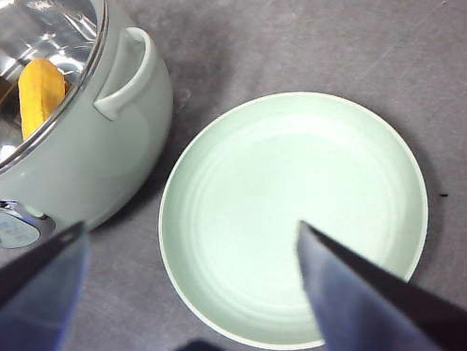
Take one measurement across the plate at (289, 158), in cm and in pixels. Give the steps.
Physical size ≈ 19.7 cm
Edge pixels: (180, 297), (397, 134)
Apparent size = √((397 − 180)² + (297 − 134)²) = 271 px
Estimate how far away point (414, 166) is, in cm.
29.2
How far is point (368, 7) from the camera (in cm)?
40.1
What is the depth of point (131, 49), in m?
0.337
